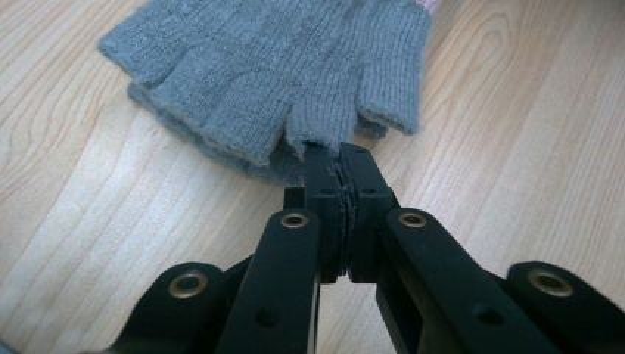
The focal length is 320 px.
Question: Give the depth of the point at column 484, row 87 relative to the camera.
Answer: Roughly 16.8 cm.

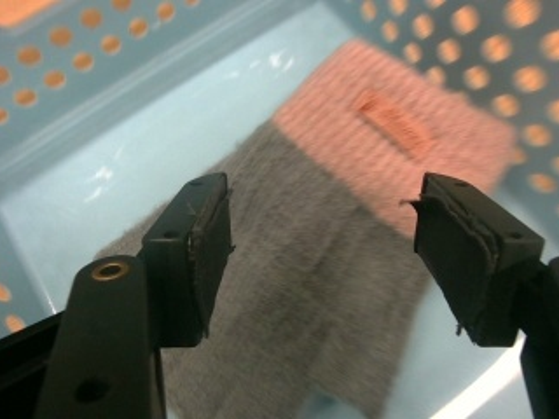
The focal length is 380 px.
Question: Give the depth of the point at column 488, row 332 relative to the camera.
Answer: Roughly 7.6 cm.

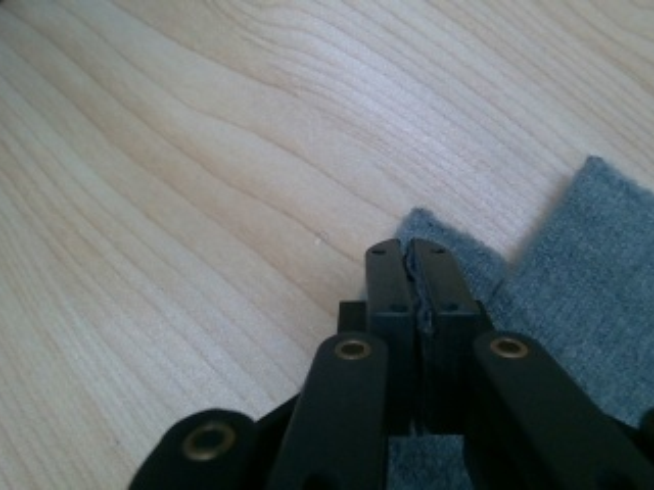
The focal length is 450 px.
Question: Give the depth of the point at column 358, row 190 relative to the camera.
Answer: Roughly 12.4 cm.

